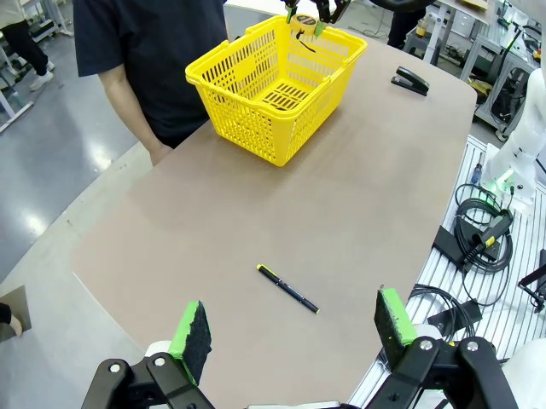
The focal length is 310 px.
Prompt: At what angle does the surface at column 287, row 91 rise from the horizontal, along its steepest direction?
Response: 2 degrees

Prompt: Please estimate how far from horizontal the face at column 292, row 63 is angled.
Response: 80 degrees

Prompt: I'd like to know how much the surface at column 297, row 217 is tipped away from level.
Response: 0 degrees

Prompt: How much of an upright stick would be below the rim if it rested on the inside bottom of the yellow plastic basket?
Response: 18.5 centimeters

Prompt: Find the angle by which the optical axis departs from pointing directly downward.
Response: 32 degrees

